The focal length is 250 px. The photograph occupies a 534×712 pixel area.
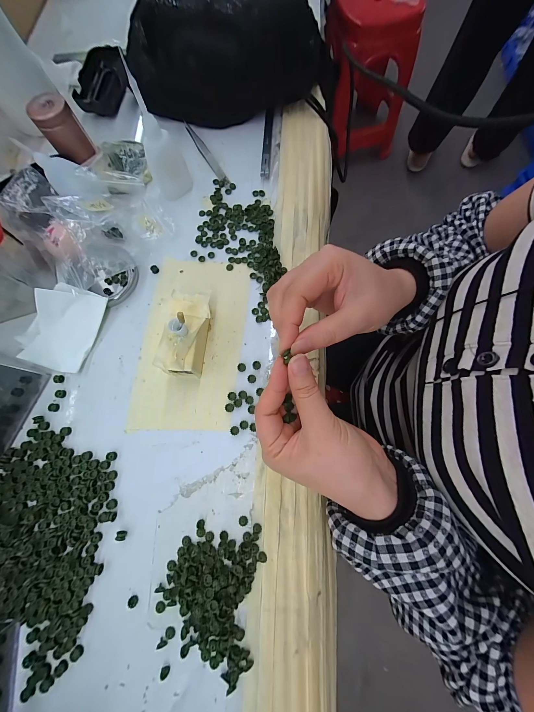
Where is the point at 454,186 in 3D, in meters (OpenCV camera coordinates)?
(0.991, -0.896, 1.342)

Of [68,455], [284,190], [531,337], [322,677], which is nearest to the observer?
[531,337]

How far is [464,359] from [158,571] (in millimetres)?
310

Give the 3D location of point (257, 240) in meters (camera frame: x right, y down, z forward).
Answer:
(-0.012, -0.139, 0.307)

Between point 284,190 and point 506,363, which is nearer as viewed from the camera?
point 506,363

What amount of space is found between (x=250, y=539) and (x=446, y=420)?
0.193 meters

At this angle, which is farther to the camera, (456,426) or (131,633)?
(131,633)

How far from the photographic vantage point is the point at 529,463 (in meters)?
0.144

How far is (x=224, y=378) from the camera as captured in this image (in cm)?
26.9

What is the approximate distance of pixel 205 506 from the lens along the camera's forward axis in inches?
9.43

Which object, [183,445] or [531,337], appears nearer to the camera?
[531,337]

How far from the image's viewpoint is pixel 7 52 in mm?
297

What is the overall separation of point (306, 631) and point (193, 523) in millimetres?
126

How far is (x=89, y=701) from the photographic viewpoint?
20.4cm

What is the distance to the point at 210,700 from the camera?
0.667ft

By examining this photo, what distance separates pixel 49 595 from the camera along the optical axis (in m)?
0.220

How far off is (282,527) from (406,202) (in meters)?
1.665

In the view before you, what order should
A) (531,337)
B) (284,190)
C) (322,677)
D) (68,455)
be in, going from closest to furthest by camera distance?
(531,337) → (322,677) → (68,455) → (284,190)

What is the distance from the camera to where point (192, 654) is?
0.683 ft

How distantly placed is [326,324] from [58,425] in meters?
0.285

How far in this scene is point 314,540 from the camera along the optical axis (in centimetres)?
22.4

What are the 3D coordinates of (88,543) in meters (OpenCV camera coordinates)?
(-0.162, 0.170, 0.230)

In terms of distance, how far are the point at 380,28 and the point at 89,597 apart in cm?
167.0
